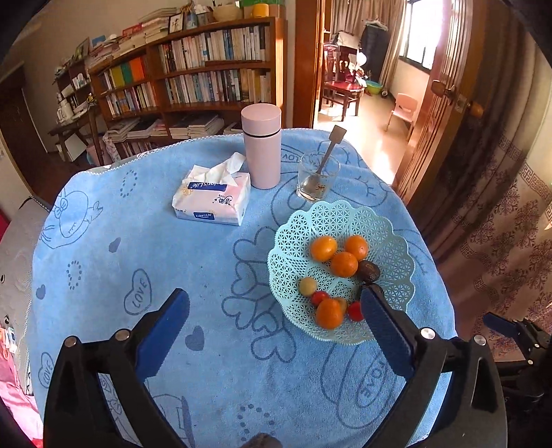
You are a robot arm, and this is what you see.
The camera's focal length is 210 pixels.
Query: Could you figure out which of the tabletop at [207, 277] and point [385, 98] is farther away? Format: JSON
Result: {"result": "point [385, 98]"}
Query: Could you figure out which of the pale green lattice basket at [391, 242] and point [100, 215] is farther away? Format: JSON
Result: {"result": "point [100, 215]"}
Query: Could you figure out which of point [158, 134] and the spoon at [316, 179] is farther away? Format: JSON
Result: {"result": "point [158, 134]"}
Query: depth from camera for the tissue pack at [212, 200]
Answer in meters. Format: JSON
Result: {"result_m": 0.340}
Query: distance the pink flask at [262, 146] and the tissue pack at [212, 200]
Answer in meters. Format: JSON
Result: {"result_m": 0.120}
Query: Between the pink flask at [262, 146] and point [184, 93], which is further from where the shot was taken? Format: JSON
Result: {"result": "point [184, 93]"}
